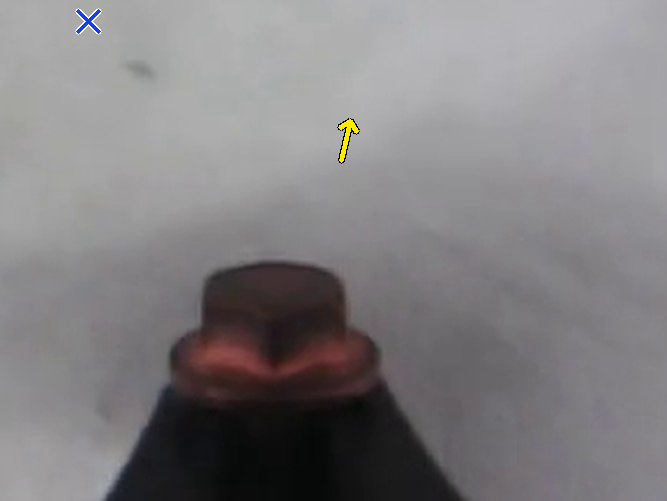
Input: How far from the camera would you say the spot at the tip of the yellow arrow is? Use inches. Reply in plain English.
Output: Measured from the camera, the spot at the tip of the yellow arrow is 5.8 inches away.
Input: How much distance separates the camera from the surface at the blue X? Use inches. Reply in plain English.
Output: The surface at the blue X lies at roughly 5.7 inches from the camera.
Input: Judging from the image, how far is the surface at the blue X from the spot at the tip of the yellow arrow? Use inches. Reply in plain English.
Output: Going straight from the surface at the blue X to the spot at the tip of the yellow arrow covers 1.4 inches.
